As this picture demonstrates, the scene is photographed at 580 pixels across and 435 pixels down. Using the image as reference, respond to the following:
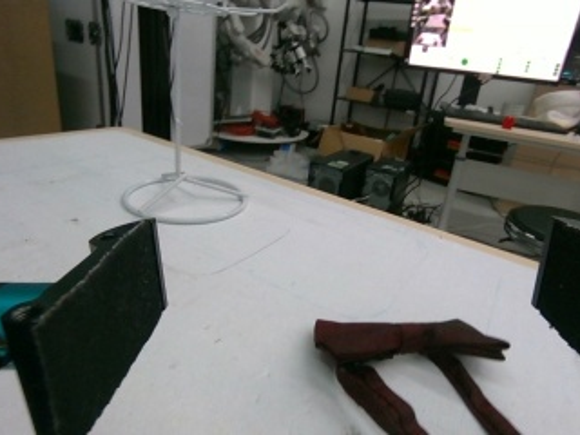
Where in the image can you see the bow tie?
[408,348]

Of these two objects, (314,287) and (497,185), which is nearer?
(314,287)

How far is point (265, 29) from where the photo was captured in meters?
2.78

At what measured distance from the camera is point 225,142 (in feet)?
10.87

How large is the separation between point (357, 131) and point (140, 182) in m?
2.52

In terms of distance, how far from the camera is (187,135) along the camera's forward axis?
97.07 inches

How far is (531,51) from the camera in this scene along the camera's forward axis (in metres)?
1.45

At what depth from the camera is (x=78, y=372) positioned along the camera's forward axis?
0.06 meters

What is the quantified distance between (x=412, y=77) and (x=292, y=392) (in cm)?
322.2

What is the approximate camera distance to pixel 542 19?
1398 millimetres

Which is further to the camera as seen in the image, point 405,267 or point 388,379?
point 405,267

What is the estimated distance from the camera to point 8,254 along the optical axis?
1.064 ft

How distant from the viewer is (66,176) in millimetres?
495

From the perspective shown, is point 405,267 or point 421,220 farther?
point 421,220

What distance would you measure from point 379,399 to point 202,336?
11.8 centimetres

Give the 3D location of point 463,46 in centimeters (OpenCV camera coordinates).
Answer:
(69.2, -68.4, 153.7)

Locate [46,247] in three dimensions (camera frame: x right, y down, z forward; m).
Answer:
(-0.206, 0.025, 0.339)

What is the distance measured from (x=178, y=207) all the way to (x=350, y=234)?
19.2 centimetres
